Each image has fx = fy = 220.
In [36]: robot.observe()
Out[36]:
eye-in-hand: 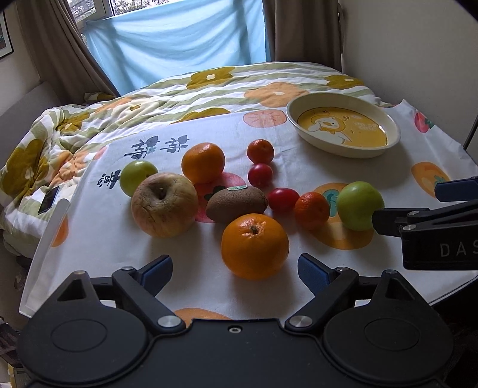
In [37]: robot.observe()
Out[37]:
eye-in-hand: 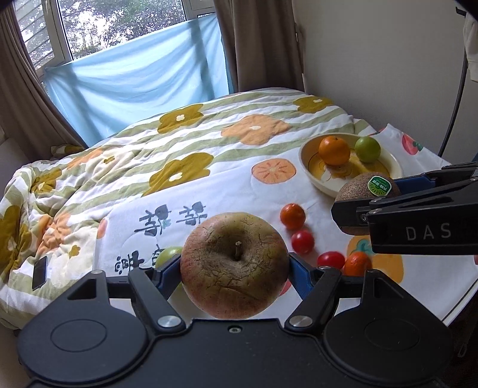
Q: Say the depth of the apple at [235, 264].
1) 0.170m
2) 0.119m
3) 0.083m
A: 2
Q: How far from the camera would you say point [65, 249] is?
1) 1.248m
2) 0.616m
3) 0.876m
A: 2
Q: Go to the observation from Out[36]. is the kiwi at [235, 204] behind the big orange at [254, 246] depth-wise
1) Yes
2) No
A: 1
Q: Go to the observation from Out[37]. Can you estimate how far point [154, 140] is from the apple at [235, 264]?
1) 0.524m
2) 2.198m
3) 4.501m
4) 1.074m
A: 4
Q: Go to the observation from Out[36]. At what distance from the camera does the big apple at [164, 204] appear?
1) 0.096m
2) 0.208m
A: 2
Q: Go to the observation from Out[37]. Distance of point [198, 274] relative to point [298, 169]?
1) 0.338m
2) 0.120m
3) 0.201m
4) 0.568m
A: 1
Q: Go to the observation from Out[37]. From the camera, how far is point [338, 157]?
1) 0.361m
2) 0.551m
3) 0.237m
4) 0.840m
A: 1
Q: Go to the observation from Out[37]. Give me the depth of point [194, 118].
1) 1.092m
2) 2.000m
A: 1
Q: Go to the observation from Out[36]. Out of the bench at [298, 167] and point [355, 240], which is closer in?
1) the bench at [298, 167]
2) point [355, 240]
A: 2
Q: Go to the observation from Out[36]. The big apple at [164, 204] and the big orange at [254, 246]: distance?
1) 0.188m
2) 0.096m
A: 2
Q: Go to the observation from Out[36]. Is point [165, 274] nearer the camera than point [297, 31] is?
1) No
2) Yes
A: 2
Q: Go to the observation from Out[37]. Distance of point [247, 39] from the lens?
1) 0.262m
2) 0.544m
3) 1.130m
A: 3
